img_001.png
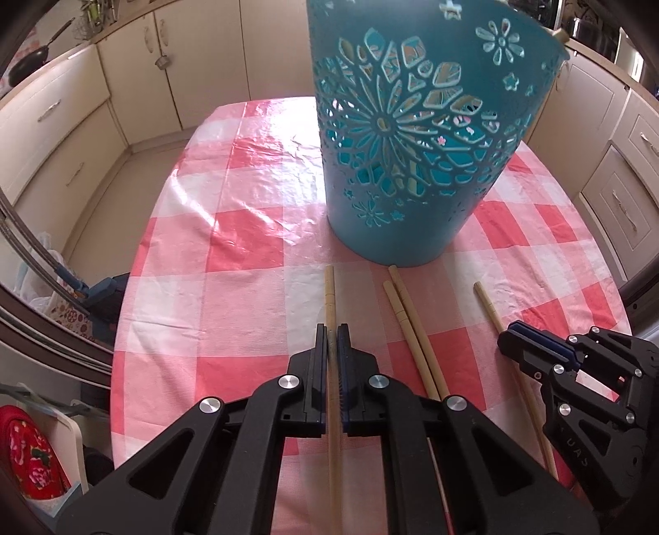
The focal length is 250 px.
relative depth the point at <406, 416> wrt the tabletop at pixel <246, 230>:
-11.6 cm.
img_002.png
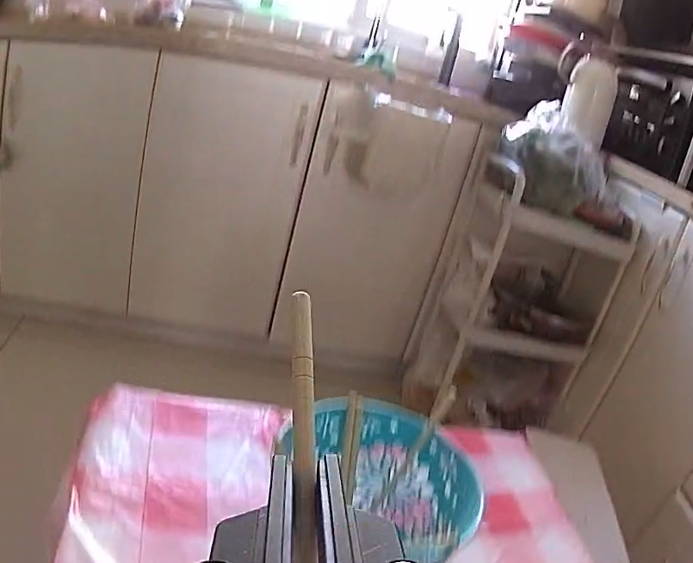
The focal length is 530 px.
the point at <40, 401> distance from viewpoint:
101.4 cm.
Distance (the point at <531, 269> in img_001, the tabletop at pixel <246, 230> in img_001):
23.6 cm.
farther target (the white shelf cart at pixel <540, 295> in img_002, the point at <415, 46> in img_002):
The point at <415, 46> in img_002.
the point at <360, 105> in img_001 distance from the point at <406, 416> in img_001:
10.7 cm.
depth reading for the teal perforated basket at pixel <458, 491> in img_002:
32.1 cm.
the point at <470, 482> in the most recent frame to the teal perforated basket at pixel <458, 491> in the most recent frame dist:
1.3 cm.
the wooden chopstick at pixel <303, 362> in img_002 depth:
14.5 cm.
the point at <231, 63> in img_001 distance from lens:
72.5 cm.
